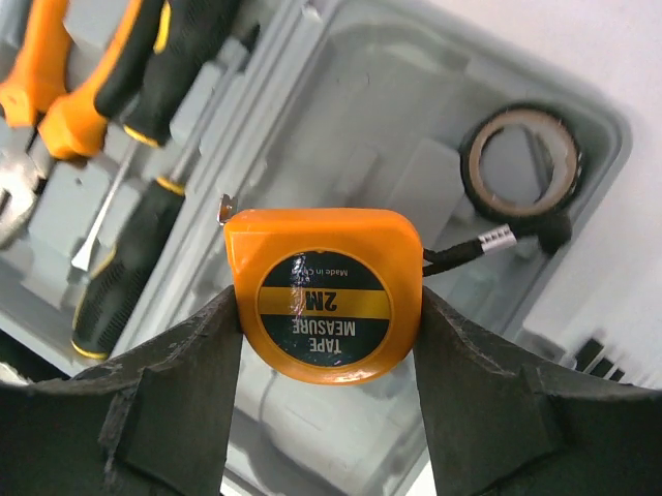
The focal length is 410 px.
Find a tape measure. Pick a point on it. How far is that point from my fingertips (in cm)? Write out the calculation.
Where the fingertips would meet: at (329, 293), depth ≈ 14.9 cm
Tape measure: at (329, 278), depth ≈ 11.7 cm
Ahead = object depth − fingertip depth = 11.7 − 14.9 = -3.2 cm
Right of the fingertips ≈ 0.0 cm
Down from the fingertips ≈ -0.8 cm
Straight-line distance = √(ahead² + right² + down²) = √((-3.2)² + 0.0² + (-0.8)²) = 3.3 cm
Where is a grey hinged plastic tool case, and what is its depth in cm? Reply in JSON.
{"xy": [355, 102], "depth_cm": 16.5}
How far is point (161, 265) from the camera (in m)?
0.168
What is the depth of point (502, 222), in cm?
15.0
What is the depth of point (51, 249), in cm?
18.7
